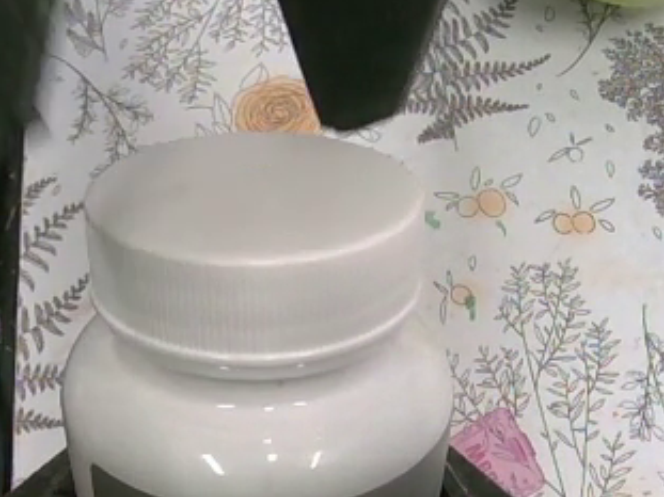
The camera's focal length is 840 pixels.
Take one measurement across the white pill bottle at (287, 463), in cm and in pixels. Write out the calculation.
Real size ≈ 4.5 cm
Opposite edges: (71, 463), (443, 463)
Size in pixels = 443 − 71 = 372 px
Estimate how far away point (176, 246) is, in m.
0.08
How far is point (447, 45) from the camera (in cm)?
36.8
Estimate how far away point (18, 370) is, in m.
0.33
